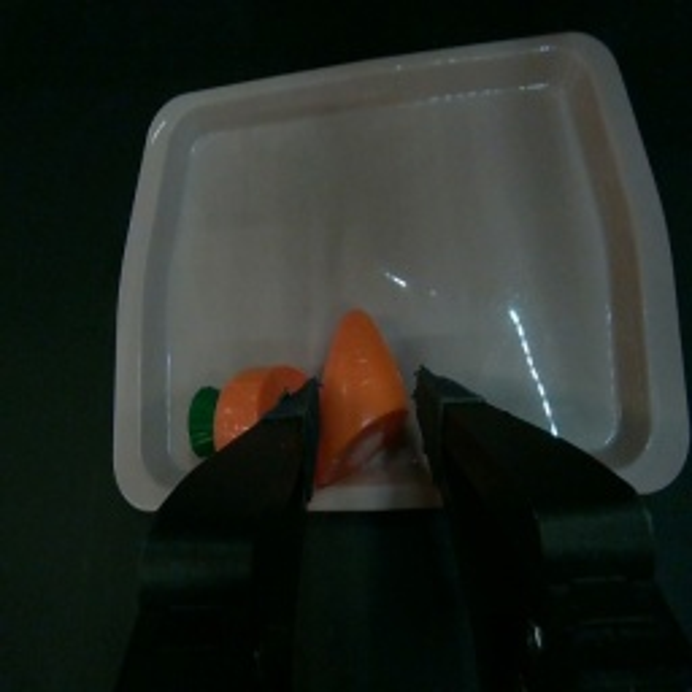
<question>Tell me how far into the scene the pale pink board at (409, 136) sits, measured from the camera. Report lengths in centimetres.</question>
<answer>19.8 cm or so.</answer>
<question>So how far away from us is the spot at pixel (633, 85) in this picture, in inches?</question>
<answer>The camera is 7.7 in from the spot at pixel (633, 85).</answer>
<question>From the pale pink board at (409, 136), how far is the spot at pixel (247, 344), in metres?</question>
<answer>It's about 0.103 m.</answer>
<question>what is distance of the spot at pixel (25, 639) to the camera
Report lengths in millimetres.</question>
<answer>About 160 mm.</answer>
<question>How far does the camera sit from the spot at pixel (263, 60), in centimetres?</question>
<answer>I'd estimate 22.4 cm.</answer>
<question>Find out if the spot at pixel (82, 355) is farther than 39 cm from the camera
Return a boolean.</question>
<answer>False</answer>
